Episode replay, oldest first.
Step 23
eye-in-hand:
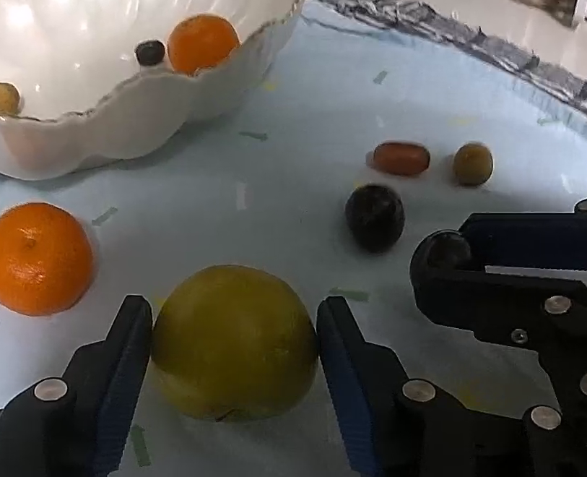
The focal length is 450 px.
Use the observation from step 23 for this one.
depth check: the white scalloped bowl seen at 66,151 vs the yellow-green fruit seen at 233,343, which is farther white scalloped bowl
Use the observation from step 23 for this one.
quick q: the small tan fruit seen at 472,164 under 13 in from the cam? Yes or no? Yes
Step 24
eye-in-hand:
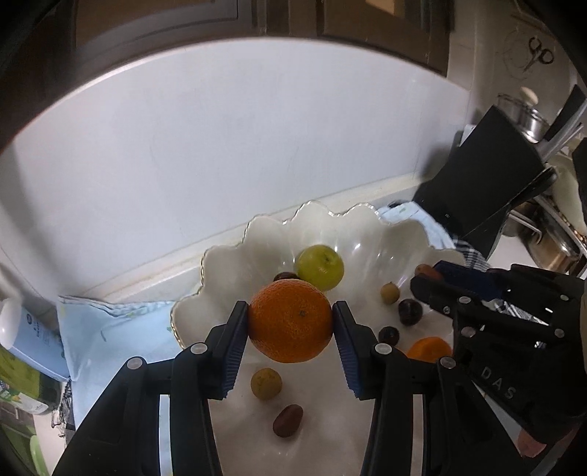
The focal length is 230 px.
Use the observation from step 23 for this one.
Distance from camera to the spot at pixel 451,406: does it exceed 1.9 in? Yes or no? Yes
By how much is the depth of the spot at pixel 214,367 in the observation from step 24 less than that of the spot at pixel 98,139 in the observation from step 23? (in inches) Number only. 3.9
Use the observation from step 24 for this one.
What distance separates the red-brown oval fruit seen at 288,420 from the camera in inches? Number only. 5.5
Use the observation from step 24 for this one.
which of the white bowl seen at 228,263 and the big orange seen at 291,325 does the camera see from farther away white bowl
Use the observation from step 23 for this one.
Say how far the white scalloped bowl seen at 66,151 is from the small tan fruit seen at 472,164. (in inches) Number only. 7.5
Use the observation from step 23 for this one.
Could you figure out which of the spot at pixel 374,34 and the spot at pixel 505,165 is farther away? spot at pixel 374,34
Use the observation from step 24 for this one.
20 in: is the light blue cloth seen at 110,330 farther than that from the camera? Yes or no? No
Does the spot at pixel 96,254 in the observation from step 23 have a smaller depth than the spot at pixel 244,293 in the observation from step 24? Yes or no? Yes
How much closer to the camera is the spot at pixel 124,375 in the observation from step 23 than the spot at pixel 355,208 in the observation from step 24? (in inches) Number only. 6.3
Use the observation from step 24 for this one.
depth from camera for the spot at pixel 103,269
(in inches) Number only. 6.9
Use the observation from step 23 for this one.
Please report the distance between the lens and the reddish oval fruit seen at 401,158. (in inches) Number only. 8.5
